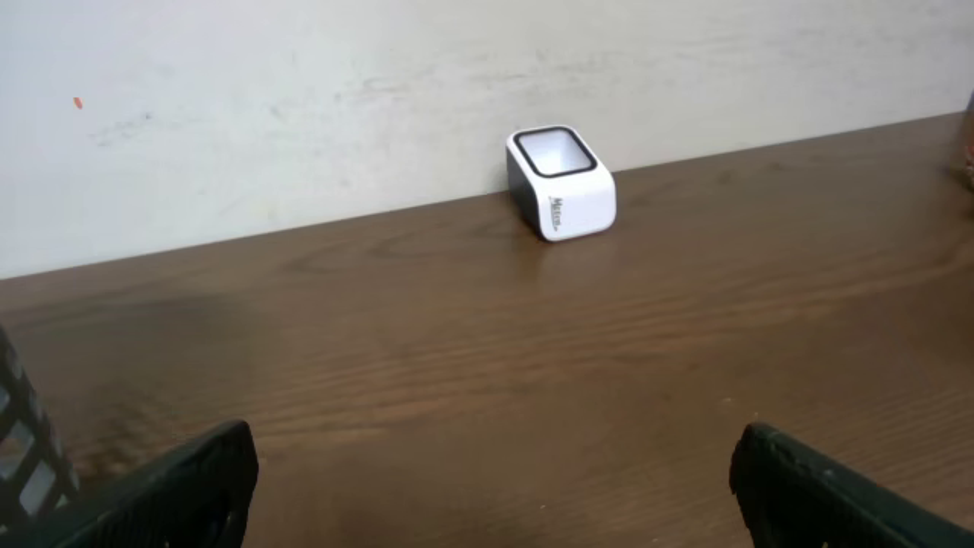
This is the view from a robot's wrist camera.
Q1. How wide does the hand have to open to take the white barcode scanner?
Options: 2.7 cm | 10.7 cm | 5.4 cm | 1.4 cm
A1. 10.7 cm

